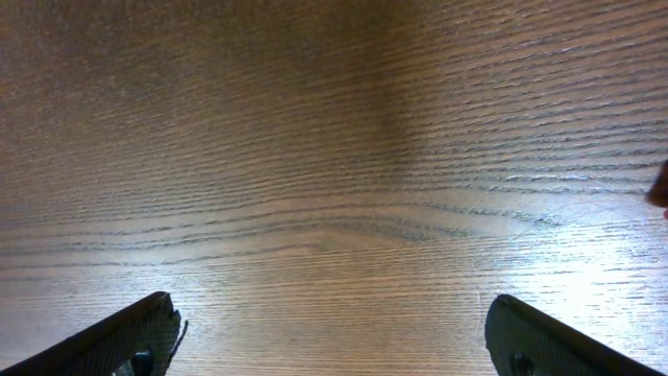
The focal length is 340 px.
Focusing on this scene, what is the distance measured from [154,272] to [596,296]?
21.5 centimetres

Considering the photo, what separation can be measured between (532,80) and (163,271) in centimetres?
19.7

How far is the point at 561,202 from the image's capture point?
129 millimetres

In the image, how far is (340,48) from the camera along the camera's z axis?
0.13m

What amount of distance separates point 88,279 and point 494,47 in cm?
24.7

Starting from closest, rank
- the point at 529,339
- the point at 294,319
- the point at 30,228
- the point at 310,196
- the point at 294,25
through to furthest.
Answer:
the point at 529,339 → the point at 294,25 → the point at 310,196 → the point at 294,319 → the point at 30,228

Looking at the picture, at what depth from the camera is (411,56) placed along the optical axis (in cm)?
12.3

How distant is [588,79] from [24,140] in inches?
10.13

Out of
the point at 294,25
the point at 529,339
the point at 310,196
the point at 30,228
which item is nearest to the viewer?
the point at 529,339

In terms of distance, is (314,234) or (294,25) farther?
(314,234)

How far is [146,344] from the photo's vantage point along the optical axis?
0.08 m

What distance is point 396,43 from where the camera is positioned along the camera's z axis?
0.401 feet

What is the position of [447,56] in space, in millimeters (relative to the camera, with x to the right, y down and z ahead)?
(41, -46, 120)

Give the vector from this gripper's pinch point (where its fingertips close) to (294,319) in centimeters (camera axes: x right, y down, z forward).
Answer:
(-1.9, 3.5, 8.4)

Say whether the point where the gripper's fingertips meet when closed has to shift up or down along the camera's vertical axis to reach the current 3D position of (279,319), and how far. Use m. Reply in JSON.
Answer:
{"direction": "down", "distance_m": 0.036}

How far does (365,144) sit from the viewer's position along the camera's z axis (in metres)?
0.14

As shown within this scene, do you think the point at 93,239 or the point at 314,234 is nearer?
the point at 314,234

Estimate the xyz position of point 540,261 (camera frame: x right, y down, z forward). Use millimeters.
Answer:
(86, 31, 139)

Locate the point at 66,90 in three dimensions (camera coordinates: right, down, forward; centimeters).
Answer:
(-12.7, -4.6, 16.1)

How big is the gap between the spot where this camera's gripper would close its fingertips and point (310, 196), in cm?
6.5

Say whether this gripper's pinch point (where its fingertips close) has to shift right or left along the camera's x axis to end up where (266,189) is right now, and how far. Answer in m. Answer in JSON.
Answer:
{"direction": "left", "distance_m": 0.029}

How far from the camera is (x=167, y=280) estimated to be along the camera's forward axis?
190mm

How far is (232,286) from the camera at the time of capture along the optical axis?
0.18m

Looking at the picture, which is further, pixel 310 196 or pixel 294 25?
pixel 310 196

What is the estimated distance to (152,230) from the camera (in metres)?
0.18

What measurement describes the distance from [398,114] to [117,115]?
0.427 ft

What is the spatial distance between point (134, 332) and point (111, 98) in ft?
0.41
